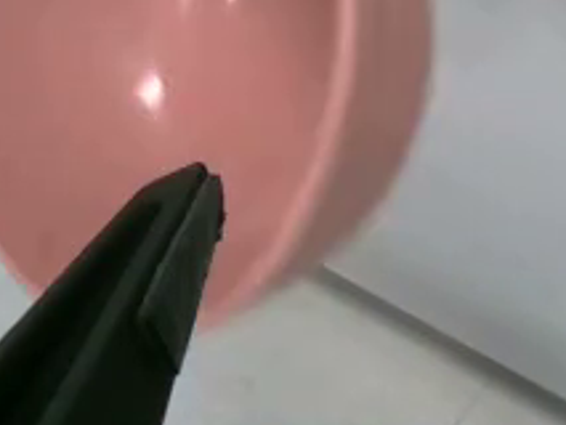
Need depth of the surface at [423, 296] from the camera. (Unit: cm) 74
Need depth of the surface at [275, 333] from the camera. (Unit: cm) 99
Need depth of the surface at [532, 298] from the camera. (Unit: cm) 59
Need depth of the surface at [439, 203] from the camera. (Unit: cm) 59
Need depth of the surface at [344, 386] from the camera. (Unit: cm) 92
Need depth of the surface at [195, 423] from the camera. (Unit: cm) 97
